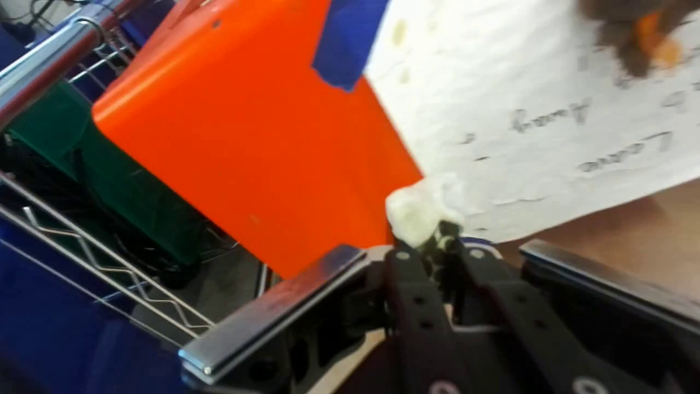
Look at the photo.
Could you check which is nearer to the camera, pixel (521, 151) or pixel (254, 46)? Pixel (254, 46).
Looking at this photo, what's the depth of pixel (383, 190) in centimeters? 26.5 centimeters.
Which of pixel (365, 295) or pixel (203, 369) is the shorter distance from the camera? Pixel (203, 369).
